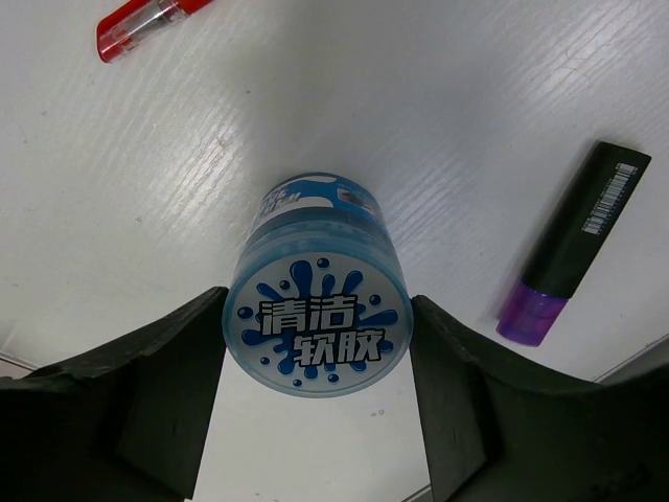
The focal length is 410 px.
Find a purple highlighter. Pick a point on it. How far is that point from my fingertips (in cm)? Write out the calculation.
Where the fingertips would meet: pixel (317, 300), depth ≈ 14.9 cm
Purple highlighter: pixel (600, 192), depth ≈ 17.8 cm
Forward = object depth - fingertip depth = 17.8 - 14.9 = 2.9 cm
Right of the fingertips ≈ 12.3 cm
Down from the fingertips ≈ -4.4 cm
Distance = √(forward² + right² + down²) = √(2.9² + 12.3² + (-4.4)²) = 13.4 cm
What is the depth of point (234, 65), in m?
0.159
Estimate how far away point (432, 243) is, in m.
0.200
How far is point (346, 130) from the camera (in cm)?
17.3
